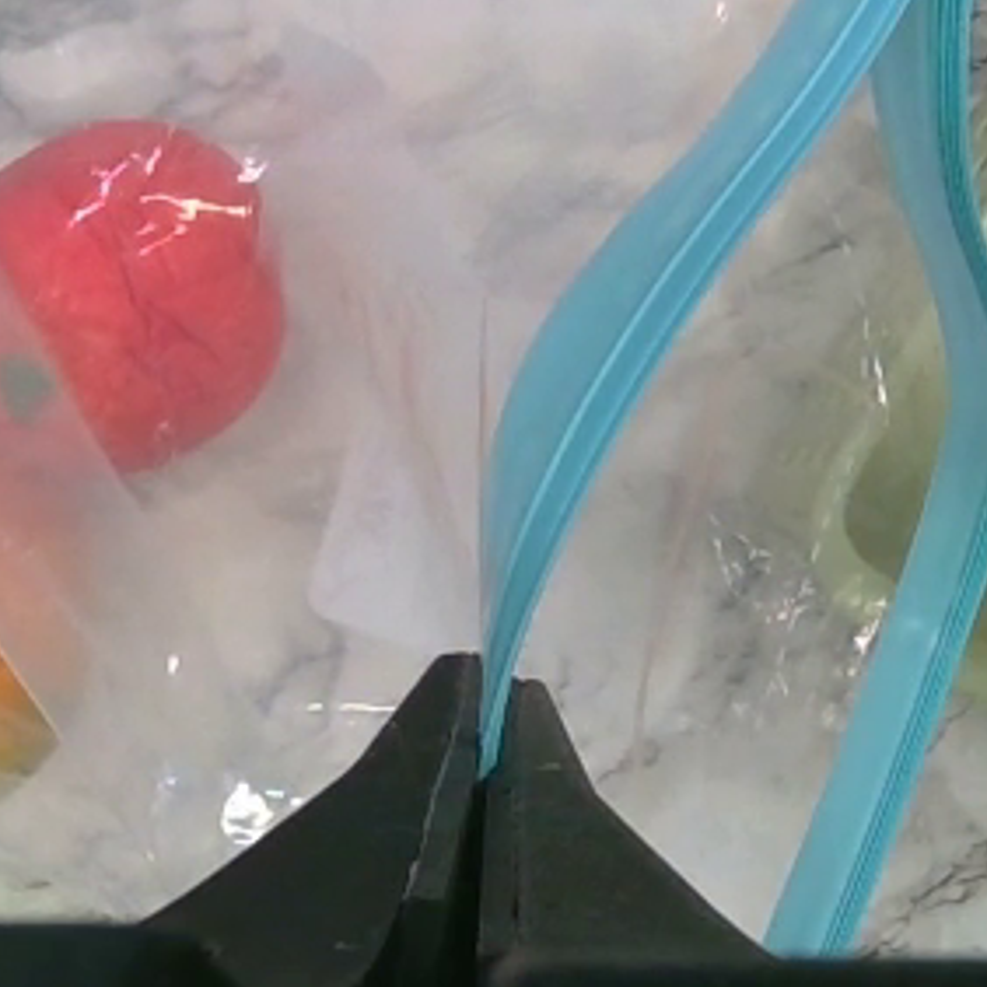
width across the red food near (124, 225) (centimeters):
4.9
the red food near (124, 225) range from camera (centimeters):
26.6
